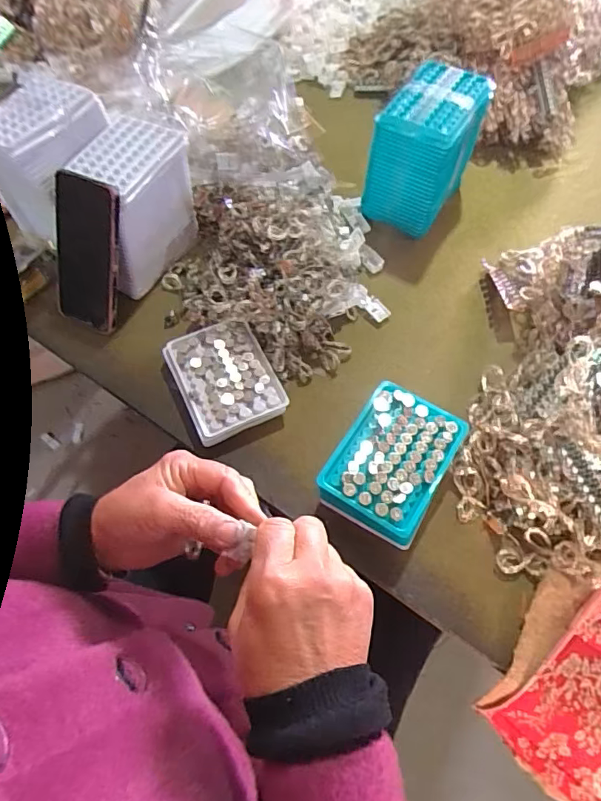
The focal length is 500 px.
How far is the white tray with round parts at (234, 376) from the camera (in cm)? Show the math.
Endpoints: (203, 328), (249, 429)
Physical span ≈ 12.1 cm
Apparent span = √((249 − 203)² + (429 − 328)²) = 111 px
Depth = focal length × physical span / apparent span = 500 × 12.1 / 111 = 54.5 cm
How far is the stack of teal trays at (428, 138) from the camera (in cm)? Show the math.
Endpoints: (450, 65), (390, 226)
Physical span ≈ 21.8 cm
Apparent span = √((450 − 390)² + (226 − 65)²) = 172 px
Depth = focal length × physical span / apparent span = 500 × 21.8 / 172 = 63.4 cm
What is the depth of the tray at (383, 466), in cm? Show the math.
Endpoints: (423, 398), (356, 525)
Physical span ≈ 13.9 cm
Apparent span = √((423 − 356)² + (525 − 398)²) = 144 px
Depth = focal length × physical span / apparent span = 500 × 13.9 / 144 = 48.3 cm
